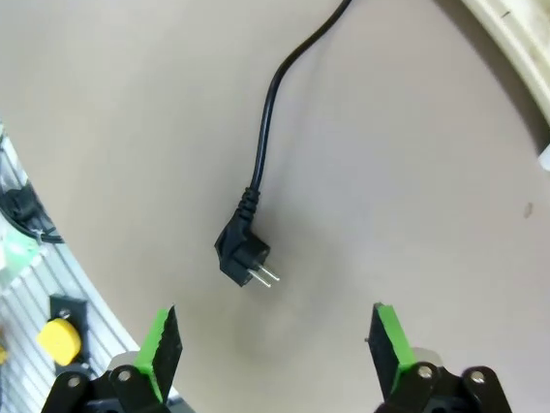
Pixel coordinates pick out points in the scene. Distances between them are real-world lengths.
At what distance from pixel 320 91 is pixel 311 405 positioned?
0.870ft

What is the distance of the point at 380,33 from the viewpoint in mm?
266

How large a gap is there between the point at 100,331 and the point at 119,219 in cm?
24.2

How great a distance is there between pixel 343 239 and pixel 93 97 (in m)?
0.25

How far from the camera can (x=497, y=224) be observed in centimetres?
26.8

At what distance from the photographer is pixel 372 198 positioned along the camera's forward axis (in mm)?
269

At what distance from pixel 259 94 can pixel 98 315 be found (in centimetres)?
35.9

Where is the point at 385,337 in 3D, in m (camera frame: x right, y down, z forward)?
(0.038, 0.045, 0.110)

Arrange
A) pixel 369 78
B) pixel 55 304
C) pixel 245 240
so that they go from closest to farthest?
pixel 245 240 < pixel 369 78 < pixel 55 304

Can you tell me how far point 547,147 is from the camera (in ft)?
0.82

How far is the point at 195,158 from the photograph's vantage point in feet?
0.89

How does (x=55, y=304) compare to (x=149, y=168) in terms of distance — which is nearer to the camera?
(x=149, y=168)

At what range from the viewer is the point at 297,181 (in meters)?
0.27

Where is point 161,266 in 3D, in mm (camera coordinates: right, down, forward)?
(-92, 48, 272)

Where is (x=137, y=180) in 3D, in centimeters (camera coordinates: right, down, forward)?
(-11.2, -2.1, 27.1)

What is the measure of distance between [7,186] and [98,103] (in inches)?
11.01

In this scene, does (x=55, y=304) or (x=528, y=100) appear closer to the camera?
(x=528, y=100)

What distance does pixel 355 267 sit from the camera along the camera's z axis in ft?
0.89

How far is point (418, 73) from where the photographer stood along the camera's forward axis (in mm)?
267

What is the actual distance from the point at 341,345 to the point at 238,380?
0.09m

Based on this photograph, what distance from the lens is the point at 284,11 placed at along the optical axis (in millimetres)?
267

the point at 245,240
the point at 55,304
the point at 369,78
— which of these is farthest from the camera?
the point at 55,304

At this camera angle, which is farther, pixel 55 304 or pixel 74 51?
pixel 55 304
